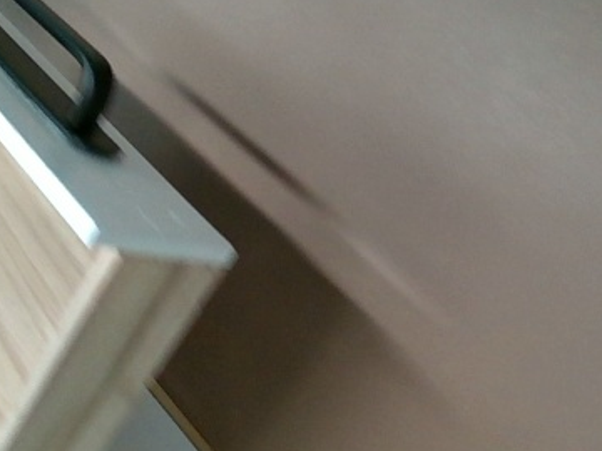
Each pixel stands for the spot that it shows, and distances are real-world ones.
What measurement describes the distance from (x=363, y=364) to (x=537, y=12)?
0.206m

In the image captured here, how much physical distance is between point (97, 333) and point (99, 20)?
34.9 centimetres

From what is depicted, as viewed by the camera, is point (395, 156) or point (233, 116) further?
point (233, 116)

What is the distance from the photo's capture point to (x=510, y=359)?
12.34 inches

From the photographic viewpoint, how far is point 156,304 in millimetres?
275

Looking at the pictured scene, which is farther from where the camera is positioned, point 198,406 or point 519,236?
point 198,406

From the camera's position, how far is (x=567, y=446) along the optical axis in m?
0.293

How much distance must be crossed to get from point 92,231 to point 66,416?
4.13 inches

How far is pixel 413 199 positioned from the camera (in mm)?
354

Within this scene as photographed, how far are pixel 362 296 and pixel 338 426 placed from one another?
3.03 inches

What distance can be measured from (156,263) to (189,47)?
25.9 cm

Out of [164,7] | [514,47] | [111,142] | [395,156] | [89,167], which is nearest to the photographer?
[89,167]

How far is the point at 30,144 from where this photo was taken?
0.257 meters

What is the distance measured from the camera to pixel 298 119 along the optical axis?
1.338 feet

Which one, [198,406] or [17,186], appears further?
[198,406]

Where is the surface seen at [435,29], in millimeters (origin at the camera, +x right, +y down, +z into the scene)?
(74, -107, 358)

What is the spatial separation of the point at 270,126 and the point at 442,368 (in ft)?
0.619

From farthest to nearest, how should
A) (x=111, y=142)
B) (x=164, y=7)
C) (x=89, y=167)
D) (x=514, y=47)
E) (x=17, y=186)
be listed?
(x=164, y=7), (x=17, y=186), (x=514, y=47), (x=111, y=142), (x=89, y=167)

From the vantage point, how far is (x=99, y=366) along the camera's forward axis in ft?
0.910

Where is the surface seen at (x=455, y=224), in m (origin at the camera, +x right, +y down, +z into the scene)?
(0.081, 0.000, 0.338)

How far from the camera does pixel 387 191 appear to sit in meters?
0.363

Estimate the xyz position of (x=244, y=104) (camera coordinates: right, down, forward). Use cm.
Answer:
(-3.7, -7.9, 43.7)

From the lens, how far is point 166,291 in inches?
10.76
